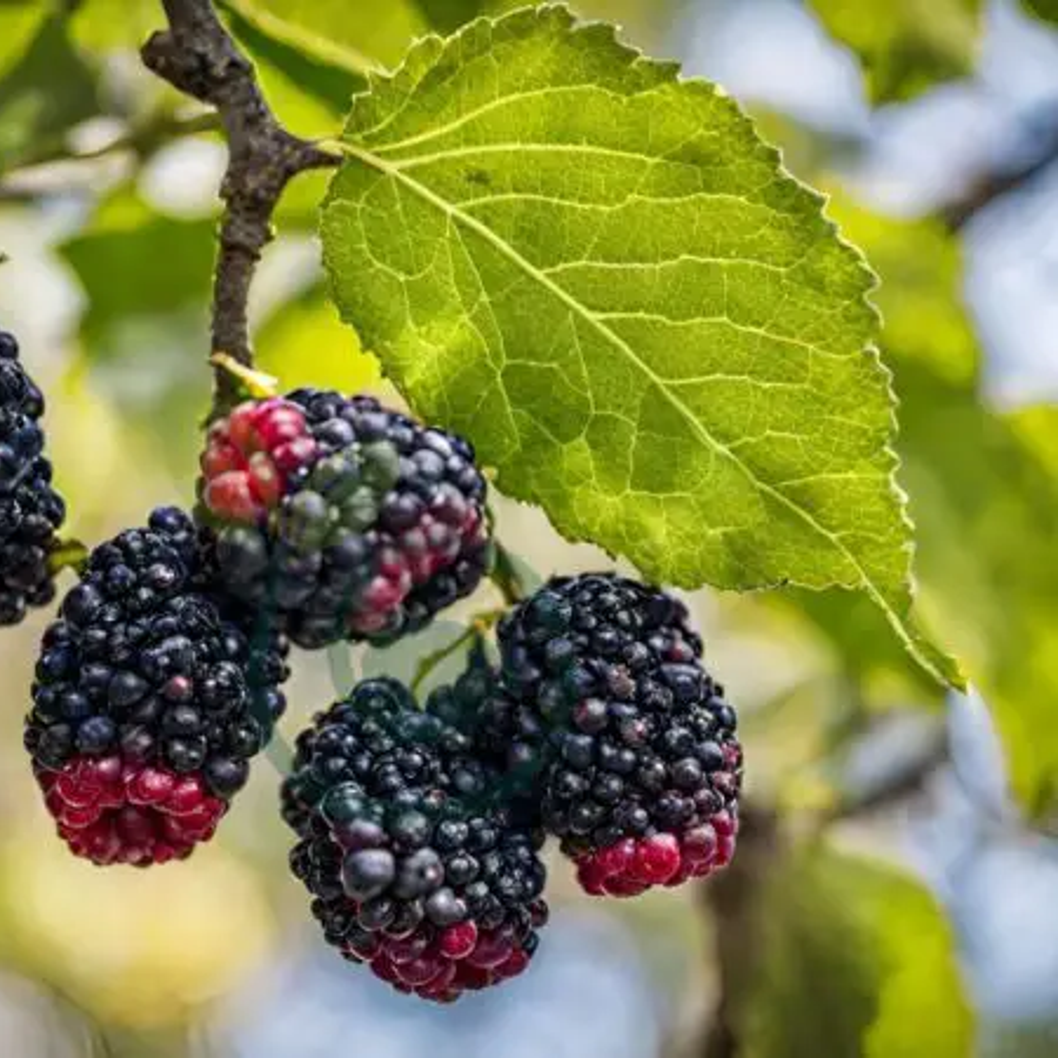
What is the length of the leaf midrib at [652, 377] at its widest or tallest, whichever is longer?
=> approx. 5.4 cm
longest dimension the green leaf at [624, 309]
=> approx. 5.6 cm
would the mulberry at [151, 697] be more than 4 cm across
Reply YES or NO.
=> NO
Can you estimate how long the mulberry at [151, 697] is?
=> approx. 2.4 cm
